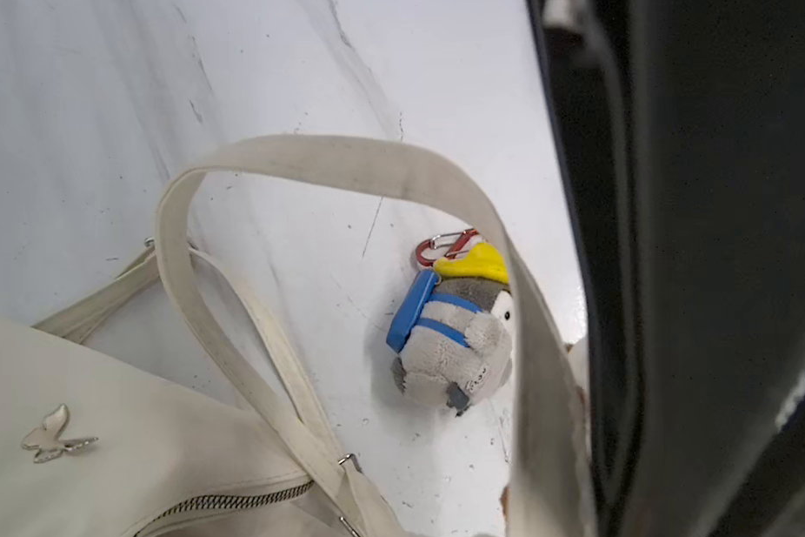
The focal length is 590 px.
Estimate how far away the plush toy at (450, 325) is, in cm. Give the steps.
Physical size ≈ 7.8 cm
Endpoints: (448, 406), (452, 250)
Size in the image = sqrt((452 - 448)^2 + (406 - 250)^2) = 156 px
Depth = focal length * physical size / size in the image = 590 * 7.8 / 156 = 29.5 cm
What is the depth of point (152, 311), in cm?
32.7
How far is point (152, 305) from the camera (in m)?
0.328
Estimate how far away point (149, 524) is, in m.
0.256
